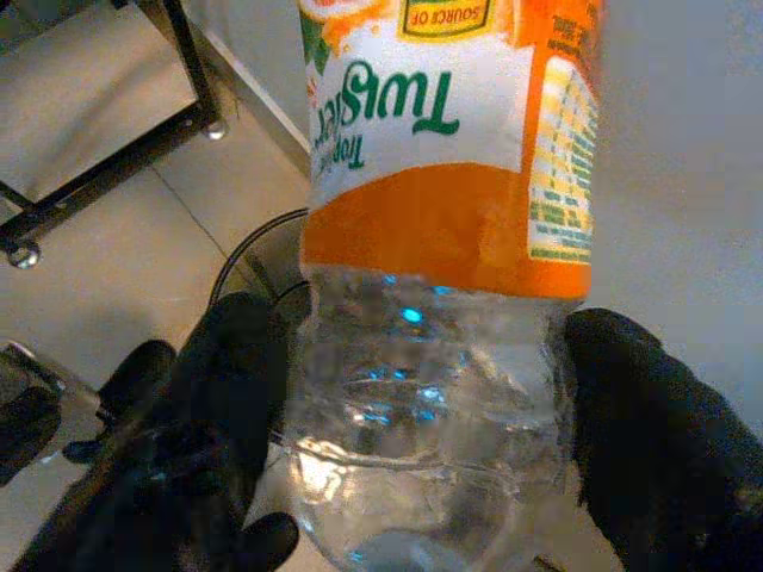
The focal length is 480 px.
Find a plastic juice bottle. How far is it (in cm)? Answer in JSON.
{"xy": [446, 241], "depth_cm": 7.0}
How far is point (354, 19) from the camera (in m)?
0.075
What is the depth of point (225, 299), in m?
0.090
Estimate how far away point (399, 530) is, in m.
0.084
